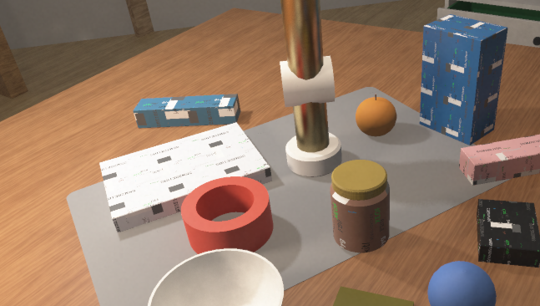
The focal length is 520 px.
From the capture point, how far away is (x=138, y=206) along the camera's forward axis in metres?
0.73

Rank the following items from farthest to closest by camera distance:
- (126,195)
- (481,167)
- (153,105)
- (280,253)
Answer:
(153,105), (126,195), (481,167), (280,253)

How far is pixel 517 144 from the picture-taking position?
2.373 feet

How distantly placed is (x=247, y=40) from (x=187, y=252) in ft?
2.45

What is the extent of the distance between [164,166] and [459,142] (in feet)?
1.52

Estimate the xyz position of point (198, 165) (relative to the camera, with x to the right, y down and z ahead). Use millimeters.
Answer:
(-109, 20, 797)

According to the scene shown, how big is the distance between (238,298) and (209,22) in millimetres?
1009

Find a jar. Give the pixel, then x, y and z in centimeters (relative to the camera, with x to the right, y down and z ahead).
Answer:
(360, 206), at (10.3, 6.0, 58.6)

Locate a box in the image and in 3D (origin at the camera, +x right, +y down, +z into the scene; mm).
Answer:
[536,154], at (366, 2, 698)

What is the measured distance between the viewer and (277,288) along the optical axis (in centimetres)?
55.3

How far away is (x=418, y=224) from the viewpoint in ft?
2.17

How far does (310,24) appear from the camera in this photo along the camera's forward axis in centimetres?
65.1

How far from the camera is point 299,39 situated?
665 millimetres

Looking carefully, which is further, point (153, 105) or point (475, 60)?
point (153, 105)

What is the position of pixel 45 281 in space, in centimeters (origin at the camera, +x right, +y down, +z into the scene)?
(-28.3, 16.2, 66.6)

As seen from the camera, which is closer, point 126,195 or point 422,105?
point 126,195

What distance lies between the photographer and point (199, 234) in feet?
2.10

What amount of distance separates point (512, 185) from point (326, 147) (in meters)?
0.27

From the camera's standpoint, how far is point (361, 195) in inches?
22.86
